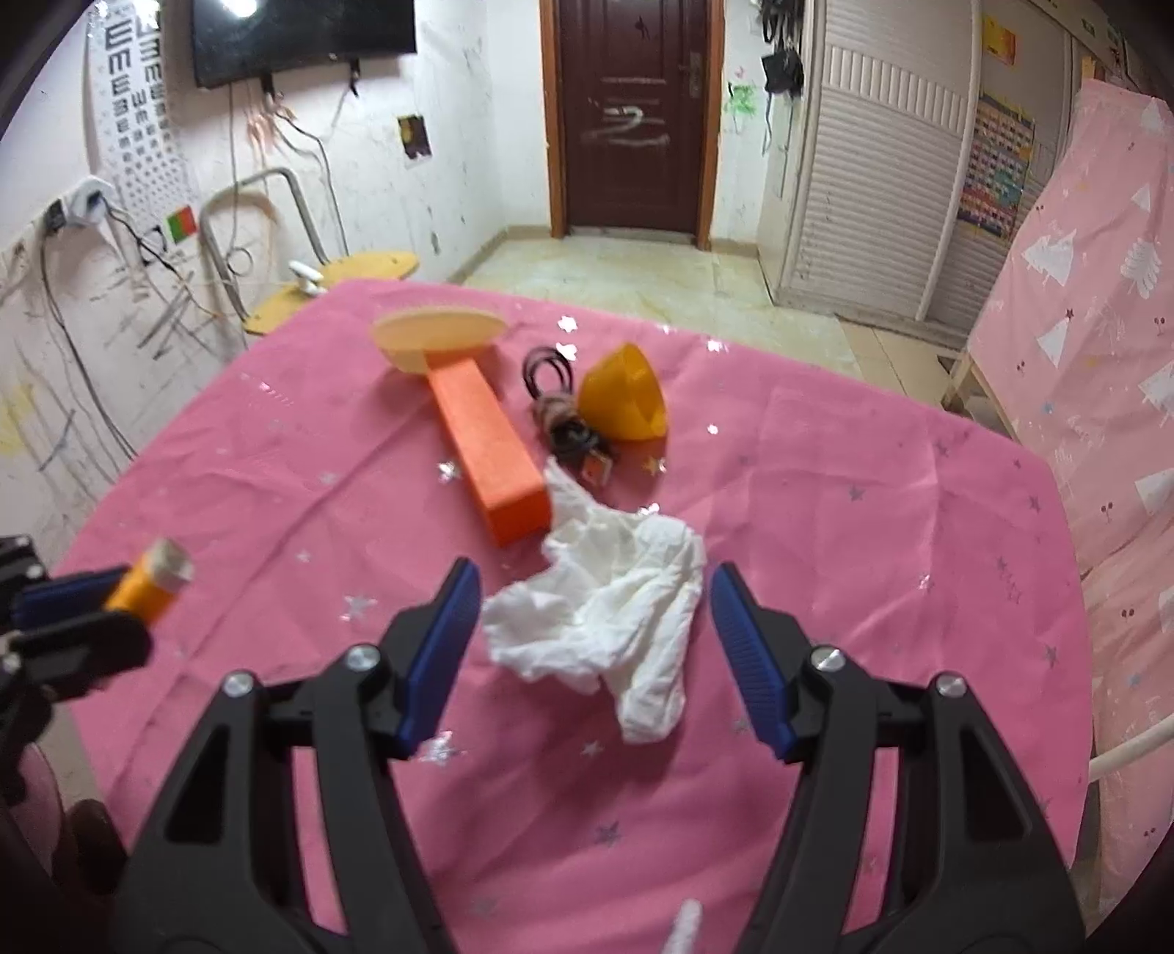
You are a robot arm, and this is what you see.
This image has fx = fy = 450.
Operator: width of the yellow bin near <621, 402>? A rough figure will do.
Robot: 37mm
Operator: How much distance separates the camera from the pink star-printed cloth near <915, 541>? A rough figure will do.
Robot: 161mm
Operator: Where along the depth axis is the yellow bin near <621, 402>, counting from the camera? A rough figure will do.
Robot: 188mm
